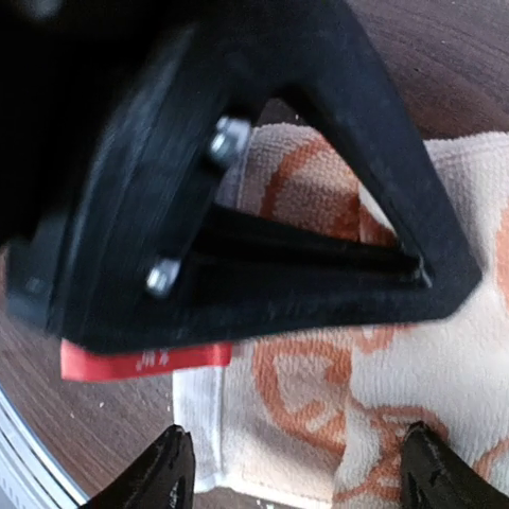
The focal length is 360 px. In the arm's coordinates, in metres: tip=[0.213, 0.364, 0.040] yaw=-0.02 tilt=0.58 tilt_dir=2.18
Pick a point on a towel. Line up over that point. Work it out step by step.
Towel: pixel (300, 424)
Where the gripper would land: (308, 430)
Error right in the image: about -0.002 m
Error up in the image: about 0.002 m
Image right, in the arm's axes = (cos(yaw), sin(yaw)) = (cos(-0.02), sin(-0.02)) = (1.000, -0.020)
Image up, in the arm's axes = (-sin(yaw), cos(yaw)) = (0.020, 1.000)
Move = error right * image right + error up * image up = -0.002 * (1.000, -0.020) + 0.002 * (0.020, 1.000) = (-0.002, 0.002) m
Target = tip + move = (0.213, 0.364) + (-0.002, 0.002) = (0.211, 0.366) m
Distance to move = sqrt((-0.002)^2 + 0.002^2) = 0.003 m
Lined up to begin with (within 0.02 m)? 0.003 < 0.02, so yes
